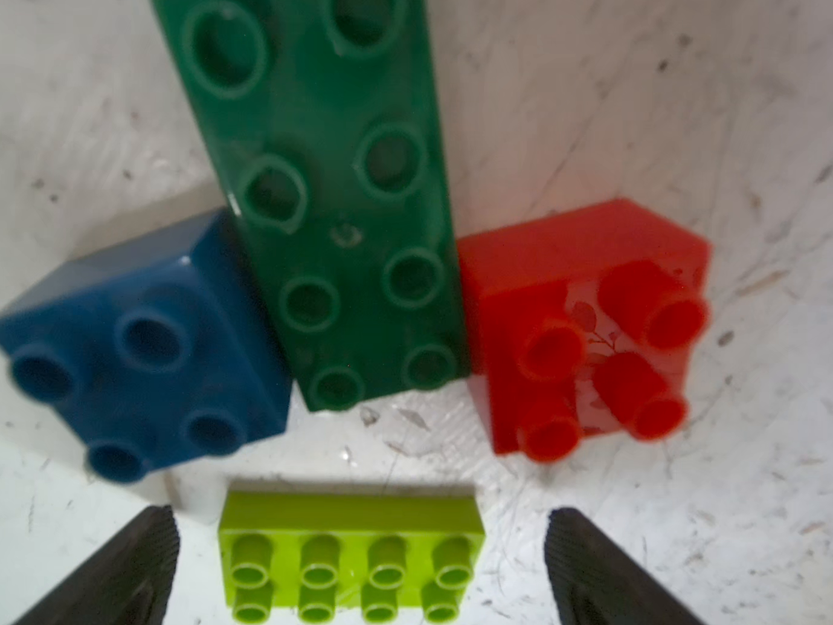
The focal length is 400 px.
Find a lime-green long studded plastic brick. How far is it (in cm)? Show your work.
Position in the image: (316, 553)
Edge pixels: (221, 557), (474, 563)
Apparent size = √((474 − 221)² + (563 − 557)²) = 253 px
Real size ≈ 6.0 cm
Depth = focal length × real size ÷ apparent size = 400 × 6.0 ÷ 253 = 9.5 cm
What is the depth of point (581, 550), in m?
0.080
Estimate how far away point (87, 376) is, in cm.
5.5
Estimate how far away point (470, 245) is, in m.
0.068
